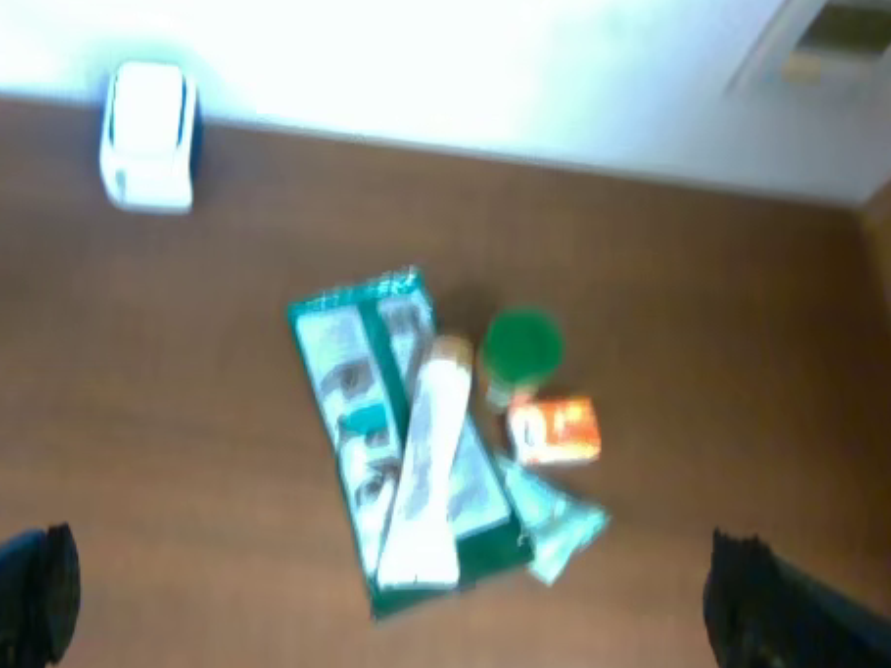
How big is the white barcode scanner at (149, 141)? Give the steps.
Real size ≈ 15.1 cm
Opposite edges: (141, 210), (160, 64)
Size in pixels = √((160 − 141)² + (210 − 64)²) = 147 px
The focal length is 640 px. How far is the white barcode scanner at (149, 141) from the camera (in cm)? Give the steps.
Distance from the camera = focal length × real size / size in pixels = 640 × 15.1 / 147 = 65.7 cm
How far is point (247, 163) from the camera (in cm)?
72.3
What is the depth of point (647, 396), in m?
0.622
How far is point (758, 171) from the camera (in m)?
0.728
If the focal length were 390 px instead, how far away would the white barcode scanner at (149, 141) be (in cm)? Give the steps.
Distance from the camera = focal length × real size / size in pixels = 390 × 15.1 / 147 = 40.1 cm
